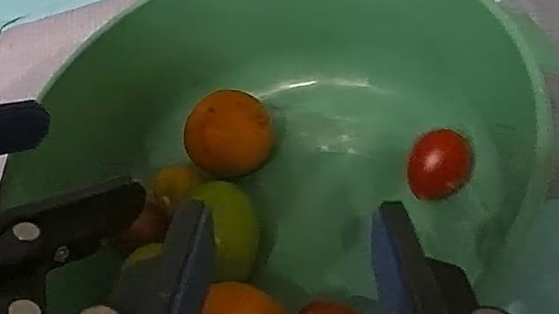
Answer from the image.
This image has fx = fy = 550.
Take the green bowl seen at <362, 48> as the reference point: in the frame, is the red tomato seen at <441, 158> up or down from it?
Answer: down
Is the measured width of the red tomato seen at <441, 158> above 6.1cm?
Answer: nope
